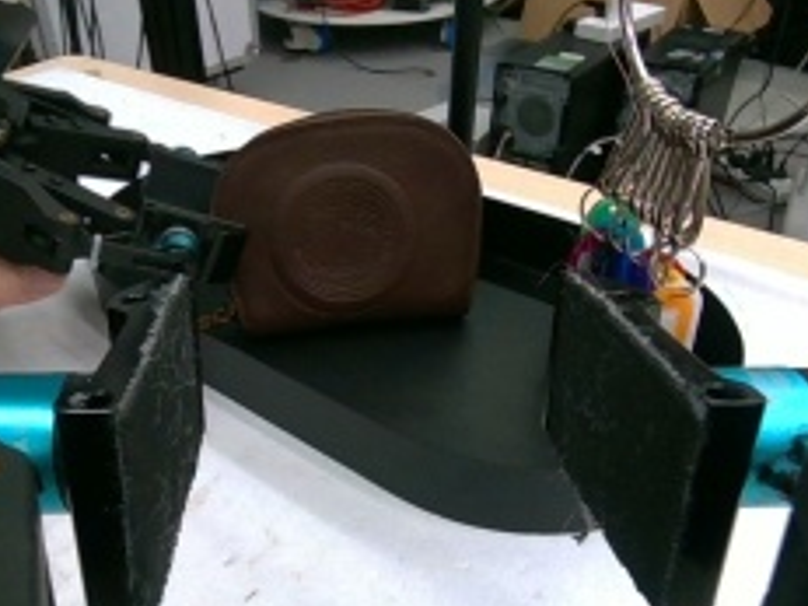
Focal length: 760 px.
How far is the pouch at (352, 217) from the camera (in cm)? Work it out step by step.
Real size ≈ 9.2 cm
Opposite edges: (248, 227), (481, 205)
Size in pixels = sqrt((481 - 248)^2 + (227 - 205)^2) = 234 px
Depth = focal length * real size / size in pixels = 760 * 9.2 / 234 = 29.9 cm
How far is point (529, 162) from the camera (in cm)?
156.1
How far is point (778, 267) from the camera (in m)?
0.37
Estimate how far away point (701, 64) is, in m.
1.47
